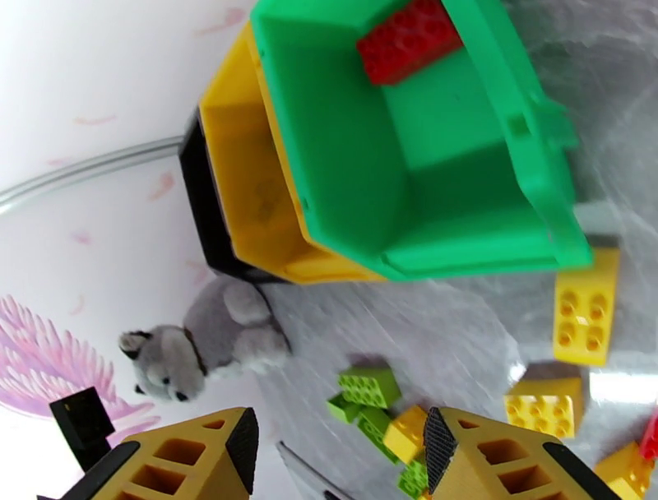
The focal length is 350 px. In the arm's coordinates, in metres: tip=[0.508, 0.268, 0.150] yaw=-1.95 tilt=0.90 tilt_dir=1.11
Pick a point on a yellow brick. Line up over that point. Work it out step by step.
Yellow brick: at (583, 292)
Going straight down, the gripper lands at: (536, 279)
Error right in the image ~ 0.032 m
Error up in the image ~ 0.012 m, ignoring height (the point only appears below the landing spot because of the viewpoint)
Image right, in the arm's axes = (cos(yaw), sin(yaw)) = (cos(-1.95), sin(-1.95)) = (-0.370, -0.929)
Image up, in the arm's axes = (-sin(yaw), cos(yaw)) = (0.929, -0.370)
Move = error right * image right + error up * image up = 0.032 * (-0.370, -0.929) + 0.012 * (0.929, -0.370) = (-0.001, -0.034) m
Target = tip + move = (0.508, 0.268) + (-0.001, -0.034) = (0.507, 0.234) m
Length of the move = sqrt((-0.001)**2 + (-0.034)**2) = 0.034 m
Lined up before moving (within 0.02 m)? 0.034 >= 0.02, so no
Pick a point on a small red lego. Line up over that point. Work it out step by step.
Small red lego: at (419, 34)
Going straight down, the gripper lands at: (536, 279)
Error right in the image ~ -0.067 m
Error up in the image ~ 0.123 m
Image right, in the arm's axes = (cos(yaw), sin(yaw)) = (cos(-1.95), sin(-1.95)) = (-0.370, -0.929)
Image up, in the arm's axes = (-sin(yaw), cos(yaw)) = (0.929, -0.370)
Move = error right * image right + error up * image up = -0.067 * (-0.370, -0.929) + 0.123 * (0.929, -0.370) = (0.139, 0.017) m
Target = tip + move = (0.508, 0.268) + (0.139, 0.017) = (0.647, 0.285) m
Length of the move = sqrt(0.139**2 + 0.017**2) = 0.140 m
Lined up before moving (within 0.02 m)? 0.140 >= 0.02, so no
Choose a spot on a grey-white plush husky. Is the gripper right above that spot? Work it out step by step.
Grey-white plush husky: at (229, 335)
Going straight down, the gripper lands at: (536, 279)
Error right in the image ~ -0.318 m
Error up in the image ~ -0.193 m
Image right, in the arm's axes = (cos(yaw), sin(yaw)) = (cos(-1.95), sin(-1.95)) = (-0.370, -0.929)
Image up, in the arm's axes = (-sin(yaw), cos(yaw)) = (0.929, -0.370)
Move = error right * image right + error up * image up = -0.318 * (-0.370, -0.929) + (-0.193) * (0.929, -0.370) = (-0.062, 0.367) m
Target = tip + move = (0.508, 0.268) + (-0.062, 0.367) = (0.446, 0.635) m
Length of the move = sqrt((-0.062)**2 + 0.367**2) = 0.372 m
Lined up (within 0.02 m)? 0.372 >= 0.02, so no
